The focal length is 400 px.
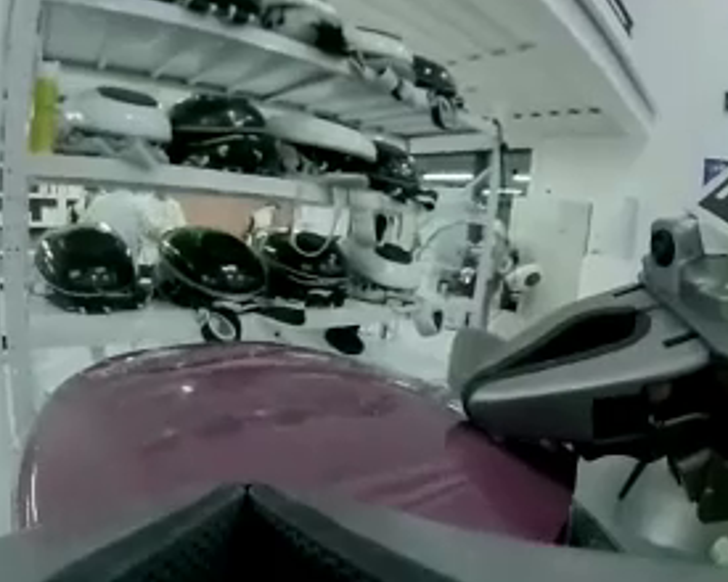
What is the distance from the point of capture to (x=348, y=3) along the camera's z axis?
2542 mm

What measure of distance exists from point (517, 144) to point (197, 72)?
186.78 inches

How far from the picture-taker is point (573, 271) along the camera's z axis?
4.269 metres

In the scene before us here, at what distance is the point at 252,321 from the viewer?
45.83 inches

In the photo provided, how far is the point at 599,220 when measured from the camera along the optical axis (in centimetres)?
430.4

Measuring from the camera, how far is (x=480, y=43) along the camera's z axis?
3039 millimetres

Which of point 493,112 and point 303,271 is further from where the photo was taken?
point 493,112

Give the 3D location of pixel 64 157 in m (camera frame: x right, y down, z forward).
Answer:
(-0.648, -0.311, 0.698)

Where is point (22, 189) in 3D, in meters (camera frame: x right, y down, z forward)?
(-0.719, -0.230, 0.639)

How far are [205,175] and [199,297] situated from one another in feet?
1.230

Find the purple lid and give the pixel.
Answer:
[260, 437]

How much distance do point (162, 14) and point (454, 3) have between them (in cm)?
233.9

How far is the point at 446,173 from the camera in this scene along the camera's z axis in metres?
6.710

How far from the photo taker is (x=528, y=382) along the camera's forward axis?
0.175m

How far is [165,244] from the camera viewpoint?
3.976ft

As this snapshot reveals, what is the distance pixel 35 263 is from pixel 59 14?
0.720m

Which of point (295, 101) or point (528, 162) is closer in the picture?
point (295, 101)

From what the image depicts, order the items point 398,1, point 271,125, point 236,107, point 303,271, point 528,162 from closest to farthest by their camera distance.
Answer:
1. point 236,107
2. point 271,125
3. point 303,271
4. point 398,1
5. point 528,162
